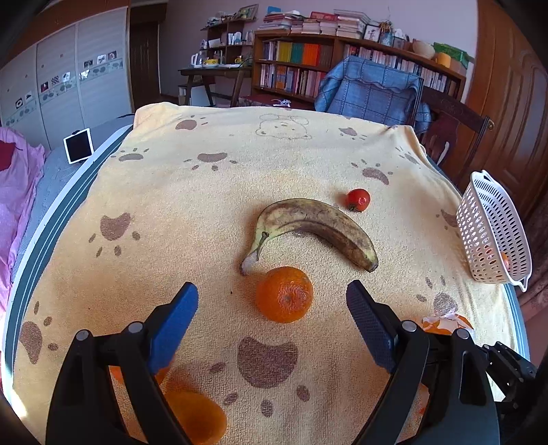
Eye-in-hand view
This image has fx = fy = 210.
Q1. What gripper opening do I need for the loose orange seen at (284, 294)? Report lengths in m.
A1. About 0.040 m.

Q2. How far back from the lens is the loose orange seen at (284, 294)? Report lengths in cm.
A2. Close to 12.8 cm.

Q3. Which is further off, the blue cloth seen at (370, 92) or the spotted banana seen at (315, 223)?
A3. It would be the blue cloth.

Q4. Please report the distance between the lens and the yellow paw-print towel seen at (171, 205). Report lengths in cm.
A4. That's 20.9 cm.

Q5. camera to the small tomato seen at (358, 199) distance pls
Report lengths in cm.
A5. Estimated at 22.0 cm.

